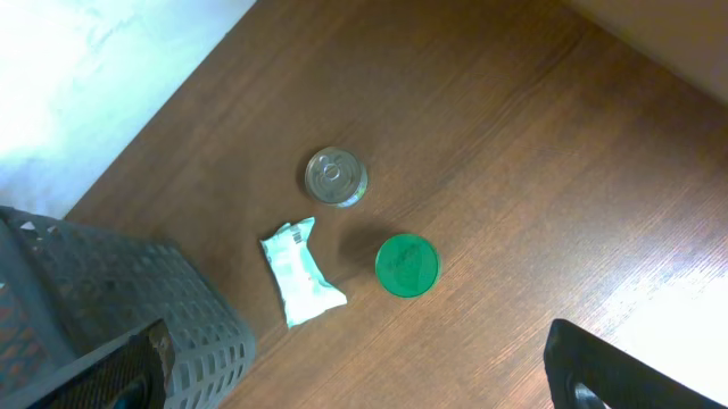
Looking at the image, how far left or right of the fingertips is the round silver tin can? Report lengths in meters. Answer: left by 0.032
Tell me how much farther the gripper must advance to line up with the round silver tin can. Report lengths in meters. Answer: 0.366
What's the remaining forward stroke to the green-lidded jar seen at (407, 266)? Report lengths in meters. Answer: 0.247
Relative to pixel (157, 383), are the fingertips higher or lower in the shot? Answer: higher
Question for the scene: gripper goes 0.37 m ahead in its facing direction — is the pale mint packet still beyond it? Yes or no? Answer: no
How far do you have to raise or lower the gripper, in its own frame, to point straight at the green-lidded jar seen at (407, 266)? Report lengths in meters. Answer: down by 0.145
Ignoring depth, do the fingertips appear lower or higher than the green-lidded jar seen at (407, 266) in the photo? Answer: lower
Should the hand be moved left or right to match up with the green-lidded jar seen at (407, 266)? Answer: right
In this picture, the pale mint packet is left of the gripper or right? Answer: left
